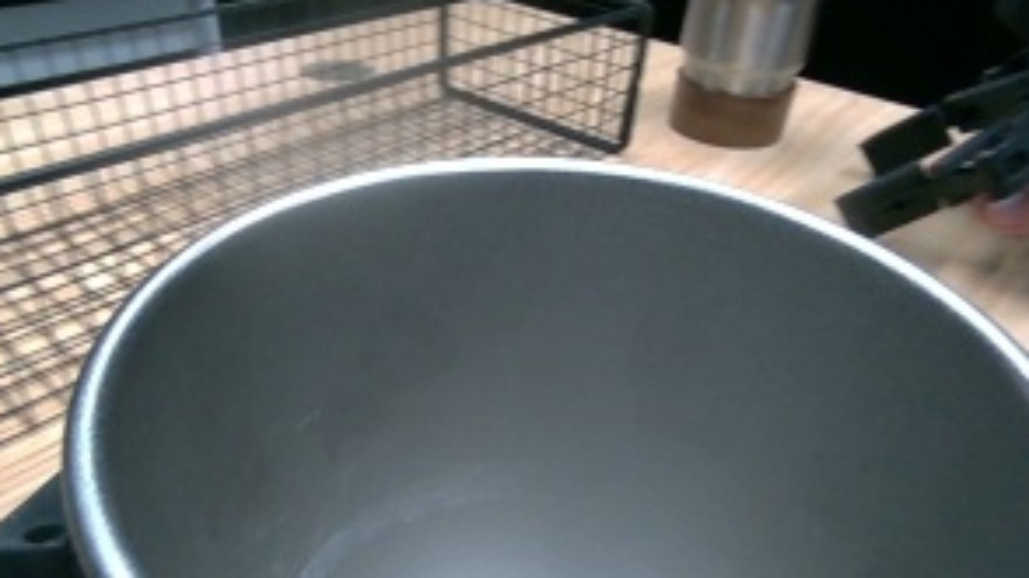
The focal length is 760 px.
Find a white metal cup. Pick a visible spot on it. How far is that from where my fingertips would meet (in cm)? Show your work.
Where the fingertips would meet: at (530, 432), depth ≈ 11.4 cm
White metal cup: at (757, 1), depth ≈ 39.8 cm
Forward = object depth − fingertip depth = 39.8 − 11.4 = 28.4 cm
Right of the fingertips ≈ 14.4 cm
Down from the fingertips ≈ -20.8 cm
Straight-line distance = √(forward² + right² + down²) = √(28.4² + 14.4² + (-20.8)²) = 38.0 cm
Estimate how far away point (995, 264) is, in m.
0.35
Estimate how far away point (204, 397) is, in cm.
7.8
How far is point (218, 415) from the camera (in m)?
0.08
